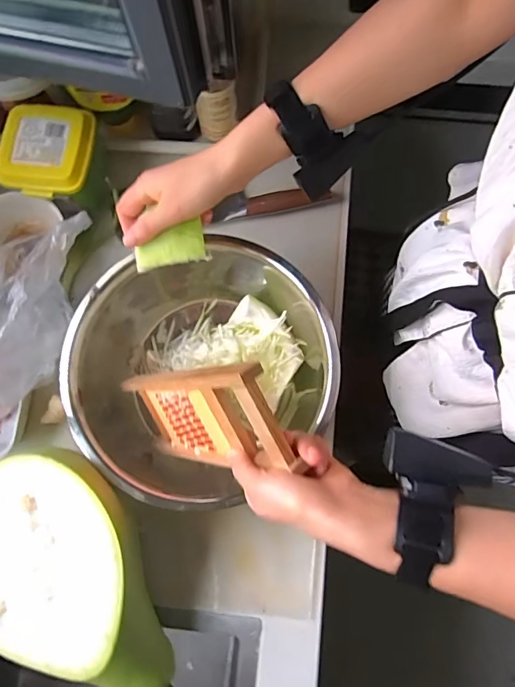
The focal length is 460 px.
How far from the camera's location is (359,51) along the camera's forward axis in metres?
0.347

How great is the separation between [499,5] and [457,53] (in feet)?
0.136

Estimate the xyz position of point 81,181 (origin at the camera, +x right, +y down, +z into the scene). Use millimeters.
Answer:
(-219, -201, 573)

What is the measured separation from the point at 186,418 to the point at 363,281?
4.115 feet

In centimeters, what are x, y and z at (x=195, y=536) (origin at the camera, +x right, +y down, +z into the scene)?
(-7.7, 24.2, 57.7)

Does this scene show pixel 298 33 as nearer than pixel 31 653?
No

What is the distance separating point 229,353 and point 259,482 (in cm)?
21.3

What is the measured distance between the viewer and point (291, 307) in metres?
0.576

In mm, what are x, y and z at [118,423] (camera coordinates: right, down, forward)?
(-186, 107, 615)

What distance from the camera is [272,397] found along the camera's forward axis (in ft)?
1.752

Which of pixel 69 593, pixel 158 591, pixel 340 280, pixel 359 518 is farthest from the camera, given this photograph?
pixel 340 280

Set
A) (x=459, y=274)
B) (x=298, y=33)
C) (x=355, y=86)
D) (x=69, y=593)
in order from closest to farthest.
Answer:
(x=355, y=86)
(x=459, y=274)
(x=69, y=593)
(x=298, y=33)

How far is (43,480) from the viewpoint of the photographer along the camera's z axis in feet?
1.473

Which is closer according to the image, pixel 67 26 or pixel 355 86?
pixel 355 86

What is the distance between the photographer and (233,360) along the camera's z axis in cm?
53.0

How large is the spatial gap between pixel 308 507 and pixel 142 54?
0.406 metres

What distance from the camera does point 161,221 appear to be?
1.345 ft

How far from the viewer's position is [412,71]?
355 mm

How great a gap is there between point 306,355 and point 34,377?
1.061 feet

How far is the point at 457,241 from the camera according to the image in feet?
1.374

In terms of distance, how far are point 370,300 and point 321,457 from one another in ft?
4.327

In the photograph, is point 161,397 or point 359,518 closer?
point 359,518

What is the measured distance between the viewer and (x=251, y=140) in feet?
1.238
